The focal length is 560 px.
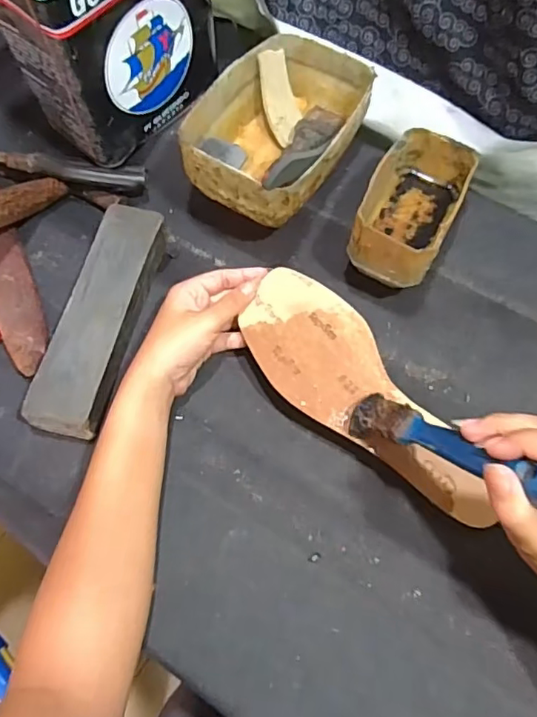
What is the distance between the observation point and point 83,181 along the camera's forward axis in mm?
540

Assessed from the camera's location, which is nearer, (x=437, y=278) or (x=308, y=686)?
(x=308, y=686)

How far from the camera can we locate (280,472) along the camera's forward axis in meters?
0.433

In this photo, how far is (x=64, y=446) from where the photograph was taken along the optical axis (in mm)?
433

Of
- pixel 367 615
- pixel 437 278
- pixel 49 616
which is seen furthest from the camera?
pixel 437 278

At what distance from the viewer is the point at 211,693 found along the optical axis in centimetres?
37.2

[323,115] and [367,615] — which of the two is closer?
[367,615]

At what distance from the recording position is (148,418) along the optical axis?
396 mm

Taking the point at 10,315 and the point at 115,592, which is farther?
the point at 10,315

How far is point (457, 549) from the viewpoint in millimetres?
406

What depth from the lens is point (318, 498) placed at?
42.5 cm

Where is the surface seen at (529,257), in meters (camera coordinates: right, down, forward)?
(0.237, -0.093, 0.505)

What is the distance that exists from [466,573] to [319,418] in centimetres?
14.4

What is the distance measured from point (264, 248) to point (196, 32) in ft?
0.693

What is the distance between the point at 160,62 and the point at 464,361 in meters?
0.381

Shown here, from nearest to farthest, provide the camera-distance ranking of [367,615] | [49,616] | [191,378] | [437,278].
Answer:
[49,616], [367,615], [191,378], [437,278]

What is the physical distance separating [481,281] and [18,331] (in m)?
0.395

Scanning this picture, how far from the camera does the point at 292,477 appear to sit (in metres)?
0.432

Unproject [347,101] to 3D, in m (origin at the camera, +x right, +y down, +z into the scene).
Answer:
(0.077, -0.255, 0.535)

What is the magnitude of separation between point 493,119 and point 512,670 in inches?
20.81

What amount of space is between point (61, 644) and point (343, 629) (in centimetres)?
17.6

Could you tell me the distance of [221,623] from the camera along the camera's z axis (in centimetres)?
38.9

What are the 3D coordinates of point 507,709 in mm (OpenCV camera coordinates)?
(149, 216, 372)
